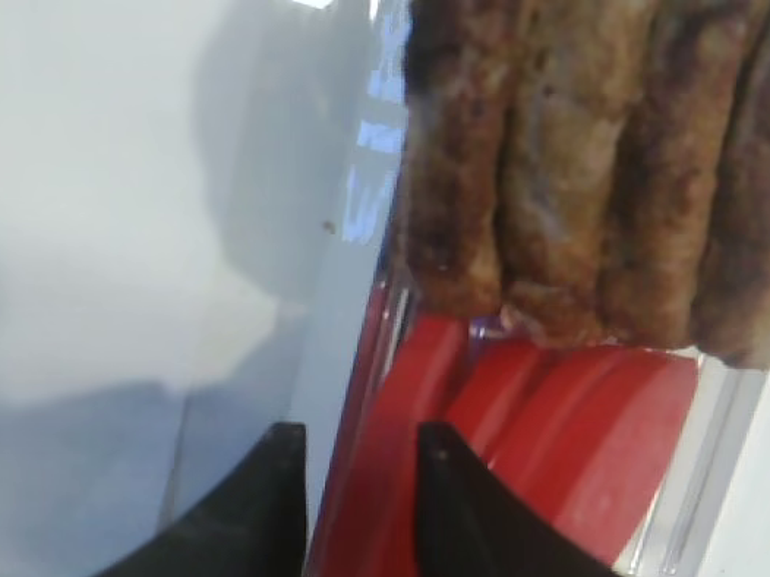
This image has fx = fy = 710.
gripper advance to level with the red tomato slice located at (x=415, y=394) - 1cm.
